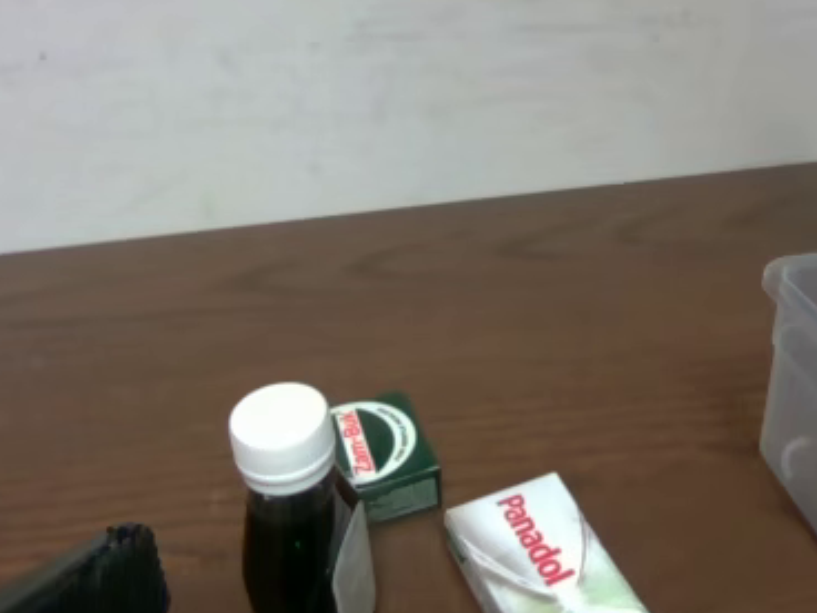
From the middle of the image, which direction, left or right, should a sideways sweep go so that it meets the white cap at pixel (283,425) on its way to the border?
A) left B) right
A
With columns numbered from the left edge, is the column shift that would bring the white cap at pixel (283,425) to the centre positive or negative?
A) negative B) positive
B
